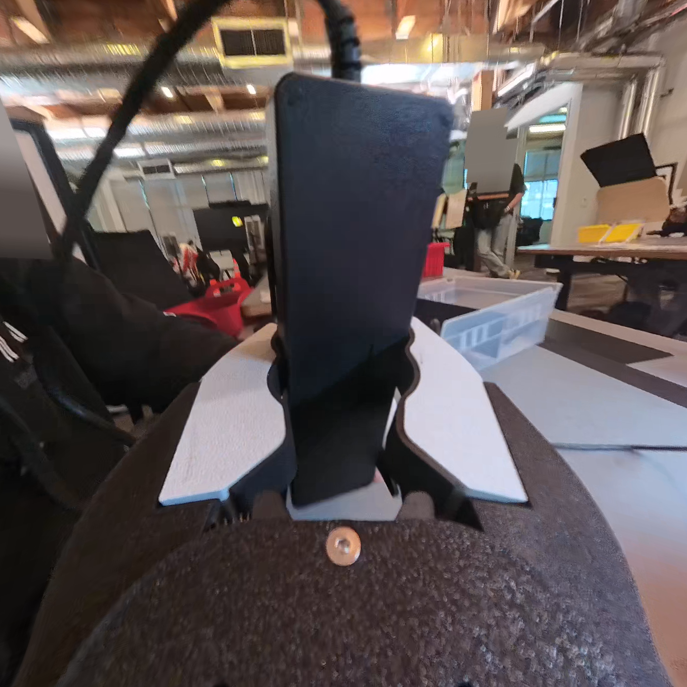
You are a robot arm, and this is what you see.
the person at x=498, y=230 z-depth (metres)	3.50
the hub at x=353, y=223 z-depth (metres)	0.08
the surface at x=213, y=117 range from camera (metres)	4.40
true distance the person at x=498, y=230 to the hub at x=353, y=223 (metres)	4.12
